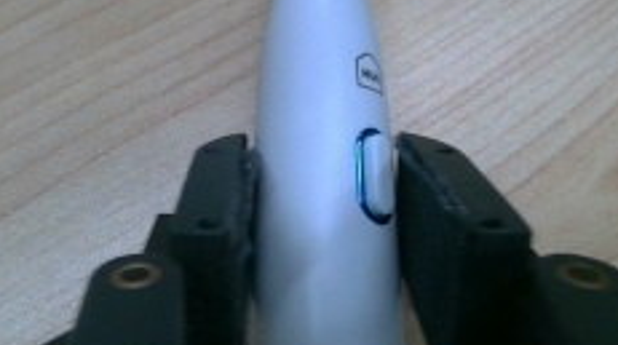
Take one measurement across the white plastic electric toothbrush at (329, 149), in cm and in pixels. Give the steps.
Real span ≈ 2.2 cm
Edges: (255, 149), (394, 149)
Span in pixels = 394 - 255 = 139 px
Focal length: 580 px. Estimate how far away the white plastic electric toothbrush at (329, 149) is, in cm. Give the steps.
Depth = focal length × real span / span in pixels = 580 × 2.2 / 139 = 9.2 cm
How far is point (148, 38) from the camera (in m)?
0.126
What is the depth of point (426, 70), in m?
0.122
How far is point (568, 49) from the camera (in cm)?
12.3
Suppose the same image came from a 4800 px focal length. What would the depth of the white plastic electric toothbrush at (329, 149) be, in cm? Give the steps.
Depth = focal length × real span / span in pixels = 4800 × 2.2 / 139 = 76.0 cm
